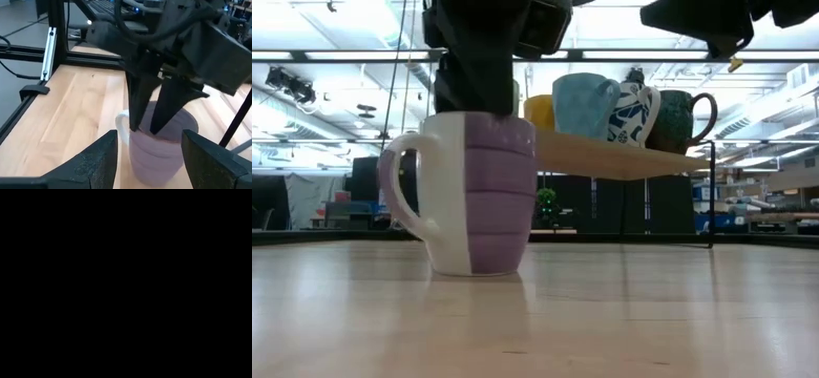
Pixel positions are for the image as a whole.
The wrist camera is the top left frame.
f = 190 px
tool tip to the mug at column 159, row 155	119 mm
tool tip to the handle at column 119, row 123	194 mm
